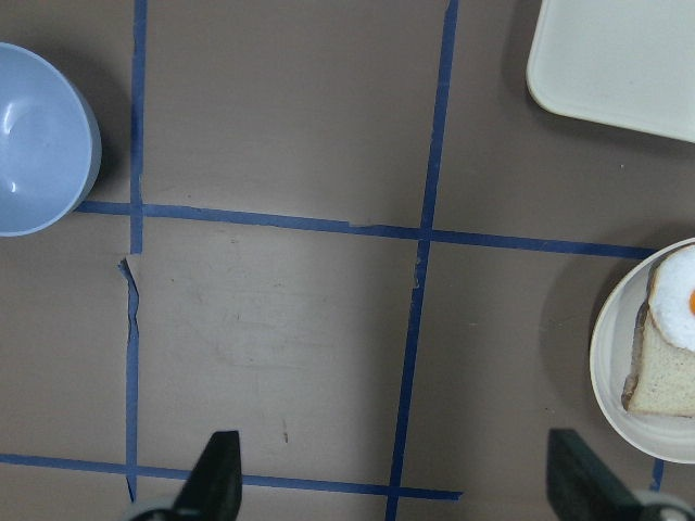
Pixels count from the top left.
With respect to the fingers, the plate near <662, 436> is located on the right.
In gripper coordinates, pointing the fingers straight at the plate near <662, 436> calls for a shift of 10 in to the right and 5 in down.
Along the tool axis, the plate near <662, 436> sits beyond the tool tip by 11 in.
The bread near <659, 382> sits 14 in from the gripper's fingertips.
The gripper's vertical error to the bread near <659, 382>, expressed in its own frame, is 3 in down.
